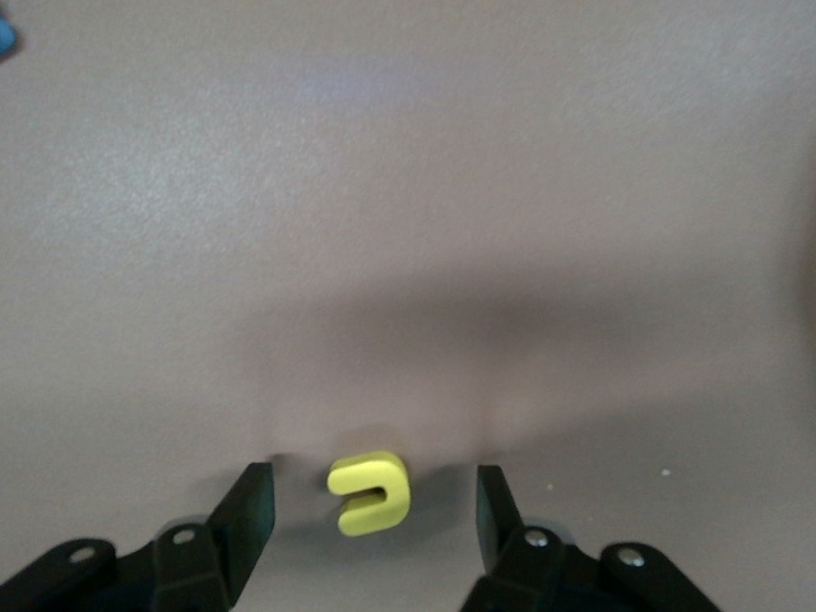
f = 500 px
1. Could you work out the full three-part move from my fingertips to the small yellow blocky foam letter @ (x=375, y=474)? Roughly is fine. Say it as you would aloud.
left: zero millimetres, then up: eight millimetres, then back: eight millimetres
